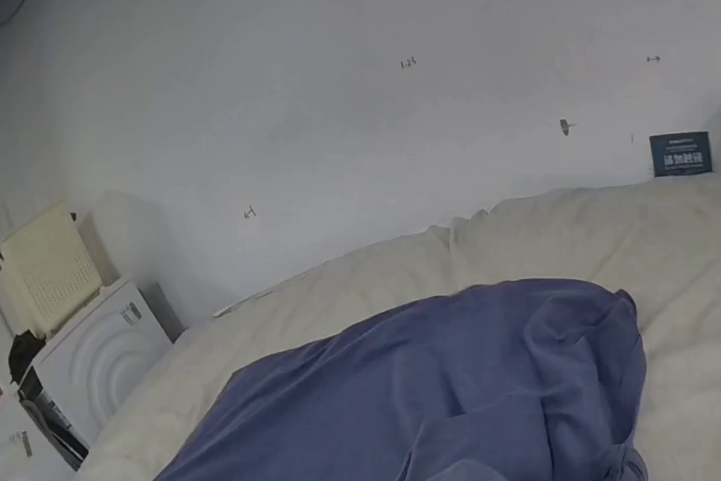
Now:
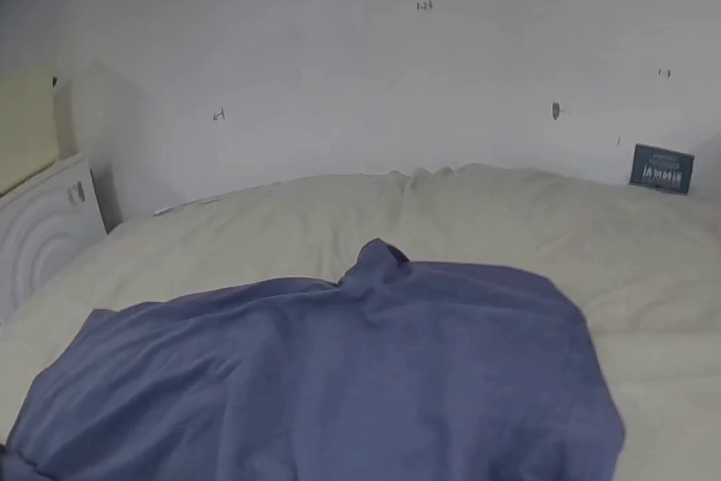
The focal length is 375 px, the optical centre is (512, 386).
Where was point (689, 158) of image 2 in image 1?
[704, 135]
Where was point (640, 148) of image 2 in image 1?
[654, 140]
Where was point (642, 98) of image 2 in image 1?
[640, 90]
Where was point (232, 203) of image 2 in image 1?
[289, 292]
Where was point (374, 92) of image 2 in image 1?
[390, 157]
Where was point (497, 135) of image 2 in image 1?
[517, 166]
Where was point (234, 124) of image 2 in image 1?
[267, 217]
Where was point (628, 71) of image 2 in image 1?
[618, 68]
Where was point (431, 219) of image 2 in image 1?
[483, 269]
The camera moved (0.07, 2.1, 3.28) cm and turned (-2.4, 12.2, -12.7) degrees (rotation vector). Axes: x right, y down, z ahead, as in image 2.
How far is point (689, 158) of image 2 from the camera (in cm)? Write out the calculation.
Same point in image 1: (704, 135)
Lens distortion: too large to triangulate
Depth by eye ~ 84.0 cm
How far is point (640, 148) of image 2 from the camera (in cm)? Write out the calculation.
Same point in image 1: (654, 140)
Lens distortion: too large to triangulate
Depth by eye ~ 83.6 cm
